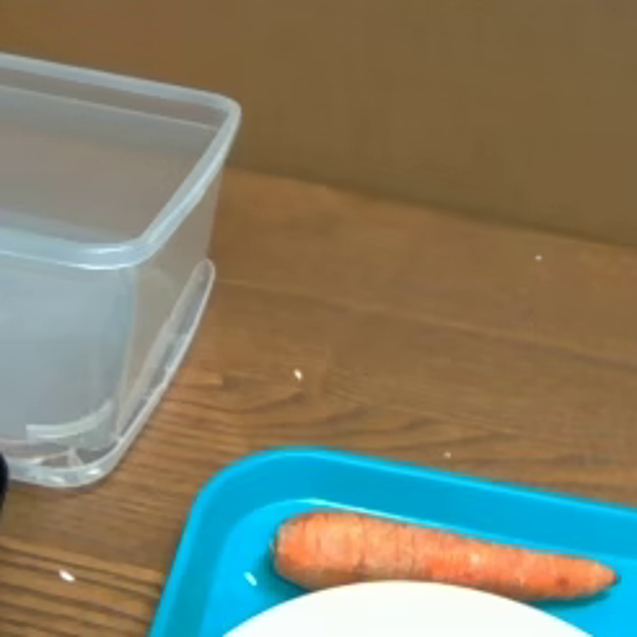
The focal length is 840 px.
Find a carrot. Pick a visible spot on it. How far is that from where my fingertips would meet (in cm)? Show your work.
Where the fingertips would meet: at (321, 595), depth ≈ 9.5 cm
Carrot: at (340, 550), depth ≈ 28.5 cm
Forward = object depth - fingertip depth = 28.5 - 9.5 = 19.0 cm
Right of the fingertips ≈ 0.5 cm
Down from the fingertips ≈ 5.2 cm
Total distance = √(forward² + right² + down²) = √(19.0² + 0.5² + 5.2²) = 19.7 cm
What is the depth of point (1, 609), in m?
0.274
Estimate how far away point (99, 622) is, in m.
0.276
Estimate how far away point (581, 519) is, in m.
0.339
